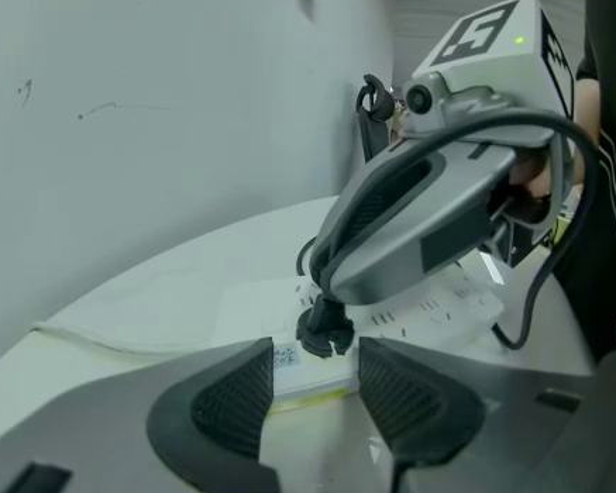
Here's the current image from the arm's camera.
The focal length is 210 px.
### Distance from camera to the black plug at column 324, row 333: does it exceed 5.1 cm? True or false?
True.

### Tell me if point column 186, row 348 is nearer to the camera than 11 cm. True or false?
False.

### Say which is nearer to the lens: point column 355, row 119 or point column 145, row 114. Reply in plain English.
Closer: point column 145, row 114

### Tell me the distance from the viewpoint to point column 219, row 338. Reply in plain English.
10.3 cm, roughly.

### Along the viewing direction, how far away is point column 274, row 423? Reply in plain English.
The depth is 10.5 cm.

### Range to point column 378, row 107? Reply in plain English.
It's 70.1 cm away.

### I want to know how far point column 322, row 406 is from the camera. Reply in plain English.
I'd say 11.4 cm.

